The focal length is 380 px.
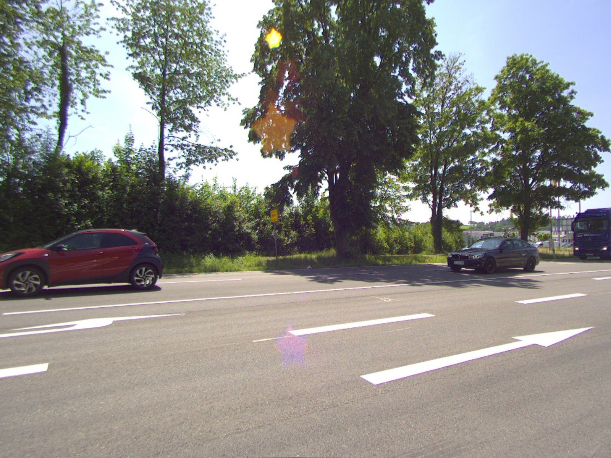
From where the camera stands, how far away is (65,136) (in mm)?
20156

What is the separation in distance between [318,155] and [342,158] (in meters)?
3.02

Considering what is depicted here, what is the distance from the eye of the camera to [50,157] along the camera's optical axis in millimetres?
18098

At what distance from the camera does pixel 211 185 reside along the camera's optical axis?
2513 cm

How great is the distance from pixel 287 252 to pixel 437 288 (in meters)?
15.8

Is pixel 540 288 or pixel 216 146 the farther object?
pixel 216 146

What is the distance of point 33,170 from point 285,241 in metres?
14.6

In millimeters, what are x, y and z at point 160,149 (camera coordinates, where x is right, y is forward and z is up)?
(-8596, 22202, 4541)

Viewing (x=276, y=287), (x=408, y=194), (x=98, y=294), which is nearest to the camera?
(x=98, y=294)

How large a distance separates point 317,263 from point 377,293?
10510 mm

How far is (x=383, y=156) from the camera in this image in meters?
20.9

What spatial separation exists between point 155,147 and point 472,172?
87.1ft

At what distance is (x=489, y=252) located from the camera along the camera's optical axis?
631 inches

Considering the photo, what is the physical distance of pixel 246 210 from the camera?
2530 cm

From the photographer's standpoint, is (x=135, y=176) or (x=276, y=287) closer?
(x=276, y=287)

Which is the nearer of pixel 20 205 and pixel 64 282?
pixel 64 282

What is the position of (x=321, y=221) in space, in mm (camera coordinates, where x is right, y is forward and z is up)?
(1159, 27831, 517)

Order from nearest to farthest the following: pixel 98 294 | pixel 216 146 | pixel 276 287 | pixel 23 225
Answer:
pixel 98 294 → pixel 276 287 → pixel 23 225 → pixel 216 146

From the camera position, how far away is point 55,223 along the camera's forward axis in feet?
55.9

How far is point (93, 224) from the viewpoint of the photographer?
17978 mm

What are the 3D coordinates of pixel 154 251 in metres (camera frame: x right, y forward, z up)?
(-3.90, 9.64, -0.57)

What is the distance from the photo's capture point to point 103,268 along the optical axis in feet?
29.4

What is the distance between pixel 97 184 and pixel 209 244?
6.40 metres
